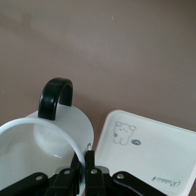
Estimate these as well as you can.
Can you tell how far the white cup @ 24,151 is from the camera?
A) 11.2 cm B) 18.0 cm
B
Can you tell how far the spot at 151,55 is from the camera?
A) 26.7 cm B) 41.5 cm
B
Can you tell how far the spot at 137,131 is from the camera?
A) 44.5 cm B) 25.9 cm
A
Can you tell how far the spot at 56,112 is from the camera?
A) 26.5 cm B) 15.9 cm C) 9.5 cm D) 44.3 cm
B
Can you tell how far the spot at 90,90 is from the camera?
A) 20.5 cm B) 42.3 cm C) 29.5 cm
B
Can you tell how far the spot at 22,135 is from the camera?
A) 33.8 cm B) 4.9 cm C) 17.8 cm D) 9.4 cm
C
